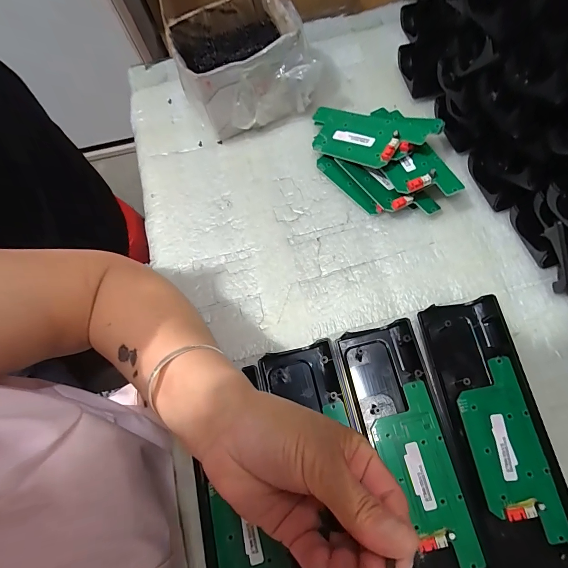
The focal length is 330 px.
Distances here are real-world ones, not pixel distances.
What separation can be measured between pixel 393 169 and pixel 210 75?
0.196 metres

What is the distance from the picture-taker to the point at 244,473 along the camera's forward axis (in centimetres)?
16.9

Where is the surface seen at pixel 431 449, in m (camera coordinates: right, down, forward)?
(0.120, 0.134, 0.246)

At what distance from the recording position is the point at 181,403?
202 millimetres

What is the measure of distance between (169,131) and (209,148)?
0.052 meters

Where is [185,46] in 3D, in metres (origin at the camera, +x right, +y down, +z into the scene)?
(-0.104, -0.260, 0.409)

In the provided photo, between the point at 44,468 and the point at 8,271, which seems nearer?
the point at 44,468

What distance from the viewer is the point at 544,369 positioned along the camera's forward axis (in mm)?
262

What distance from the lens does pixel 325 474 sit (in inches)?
5.75

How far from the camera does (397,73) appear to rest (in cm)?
41.5

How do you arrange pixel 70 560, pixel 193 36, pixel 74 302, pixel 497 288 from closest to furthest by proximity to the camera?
1. pixel 70 560
2. pixel 74 302
3. pixel 497 288
4. pixel 193 36

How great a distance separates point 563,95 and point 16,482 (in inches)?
15.49

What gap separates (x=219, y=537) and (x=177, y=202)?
32.4cm

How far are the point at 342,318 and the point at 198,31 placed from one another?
348 mm

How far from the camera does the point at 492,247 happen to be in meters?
0.318

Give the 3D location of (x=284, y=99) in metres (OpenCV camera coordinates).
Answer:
(0.004, -0.202, 0.395)

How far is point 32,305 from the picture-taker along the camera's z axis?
22.9 centimetres

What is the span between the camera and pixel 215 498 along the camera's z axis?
0.258m

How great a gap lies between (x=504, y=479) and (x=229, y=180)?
38.9cm

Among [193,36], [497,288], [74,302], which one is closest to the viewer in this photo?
[74,302]

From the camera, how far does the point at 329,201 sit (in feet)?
1.195

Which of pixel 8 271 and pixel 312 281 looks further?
pixel 312 281
